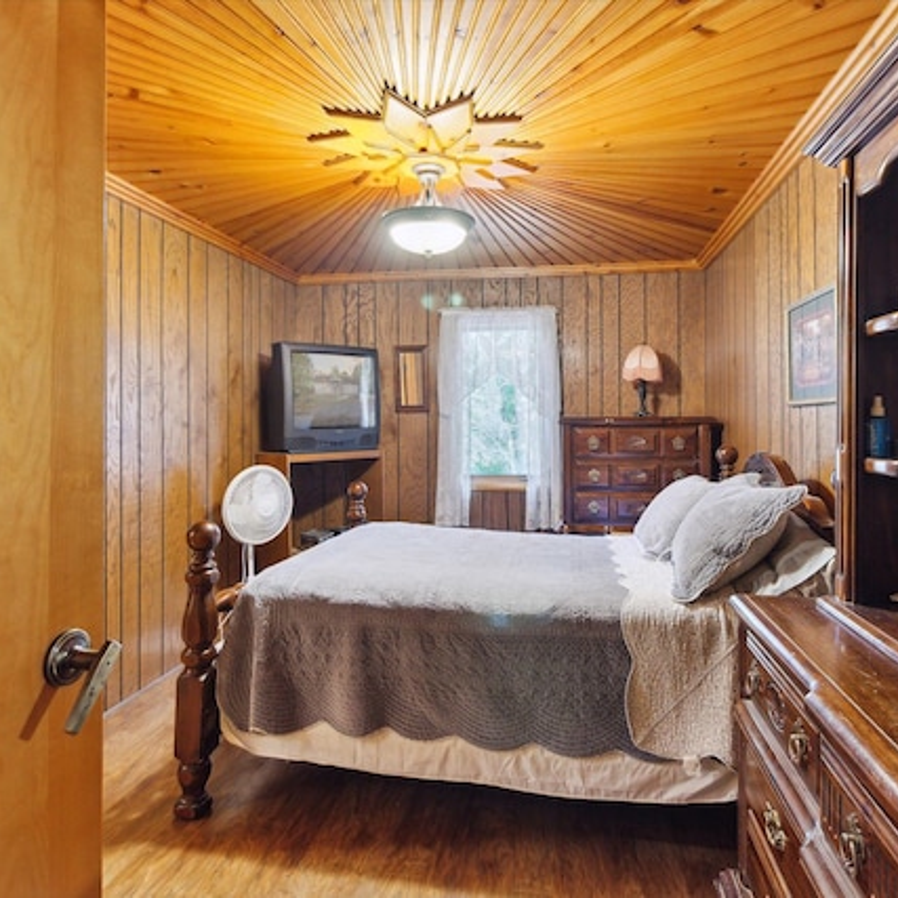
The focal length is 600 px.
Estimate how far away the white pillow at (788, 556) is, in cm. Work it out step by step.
Endpoints: (802, 520), (744, 591)
True span ≈ 28.2 cm
Span in the image = √((802 − 744)² + (591 − 520)²) = 92 px
Distance = focal length × true span / span in the image = 600 × 28.2 / 92 = 183.9 cm
